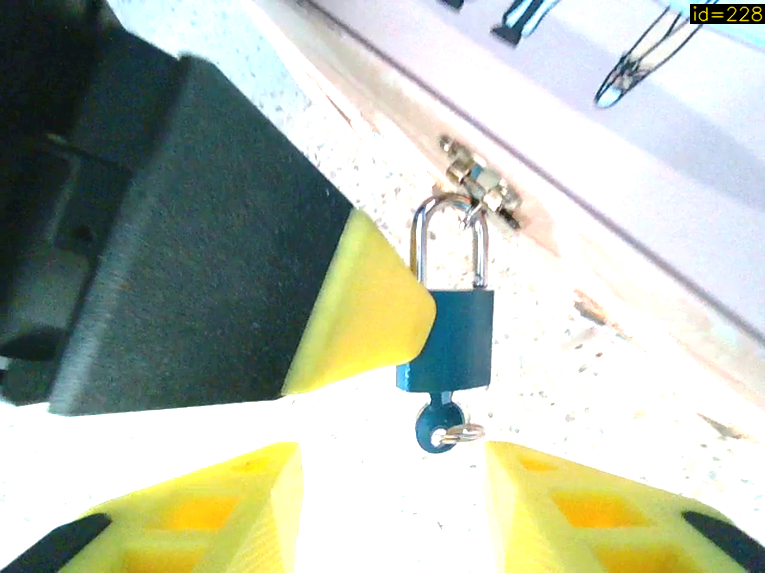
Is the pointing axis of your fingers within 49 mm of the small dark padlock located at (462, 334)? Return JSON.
{"estimate": true}
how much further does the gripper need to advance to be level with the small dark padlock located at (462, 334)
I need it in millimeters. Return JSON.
{"estimate_mm": 29}
